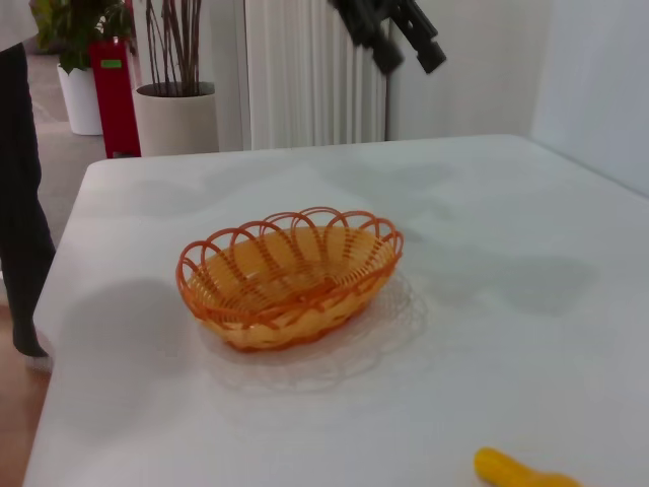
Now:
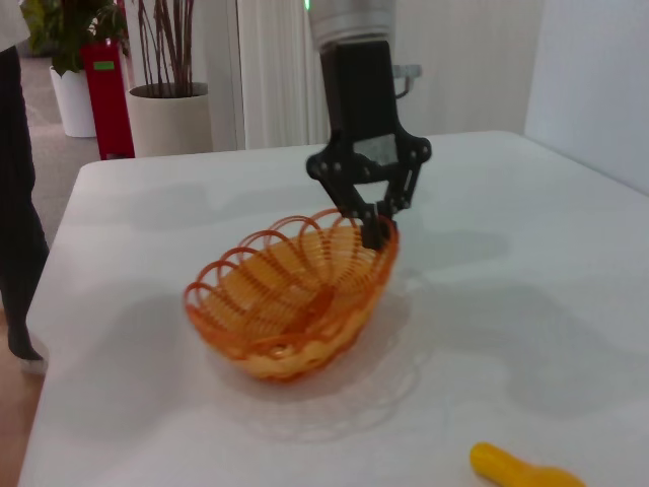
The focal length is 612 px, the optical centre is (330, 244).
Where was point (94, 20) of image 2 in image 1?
[102, 19]
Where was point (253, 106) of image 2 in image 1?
[259, 106]
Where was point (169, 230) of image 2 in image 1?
[176, 230]
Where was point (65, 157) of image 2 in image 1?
[71, 155]
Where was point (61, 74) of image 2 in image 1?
[68, 72]
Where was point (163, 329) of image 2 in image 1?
[169, 328]
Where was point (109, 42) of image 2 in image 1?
[116, 40]
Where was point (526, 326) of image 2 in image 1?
[531, 331]
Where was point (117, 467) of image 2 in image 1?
[121, 466]
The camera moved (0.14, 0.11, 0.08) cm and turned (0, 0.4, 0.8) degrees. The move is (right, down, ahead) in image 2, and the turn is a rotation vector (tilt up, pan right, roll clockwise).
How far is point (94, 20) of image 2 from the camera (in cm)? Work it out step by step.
Match in image 1: (102, 19)
Lens distortion: small
Without the rotation = (102, 19) rotated by (0, -0.4, -0.8) degrees = (94, 22)
Parallax in y = 22 - 20 = 2 px, too small to triangulate
Depth ≈ 297.4 cm
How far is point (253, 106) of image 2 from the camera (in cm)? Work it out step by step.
Match in image 1: (259, 106)
Lens distortion: small
Without the rotation = (259, 106) rotated by (0, -0.4, -0.8) degrees = (253, 107)
Parallax in y = 107 - 106 = 1 px, too small to triangulate
Depth ≈ 182.2 cm
